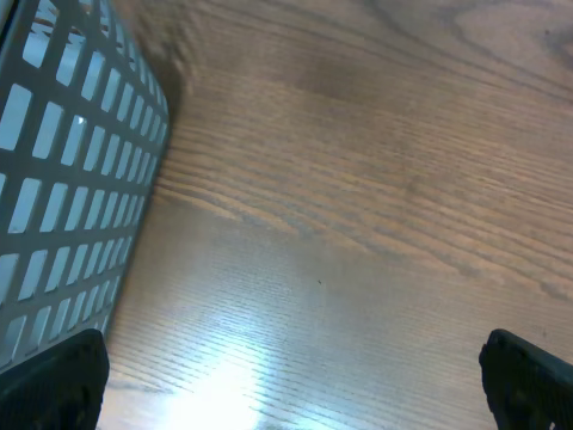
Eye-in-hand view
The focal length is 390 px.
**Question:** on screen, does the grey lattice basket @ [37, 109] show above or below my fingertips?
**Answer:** above

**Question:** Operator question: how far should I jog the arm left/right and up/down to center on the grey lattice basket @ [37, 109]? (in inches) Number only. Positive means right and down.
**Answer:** (-4.4, -1.6)

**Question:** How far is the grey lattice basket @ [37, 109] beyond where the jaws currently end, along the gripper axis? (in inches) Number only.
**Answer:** 4.0

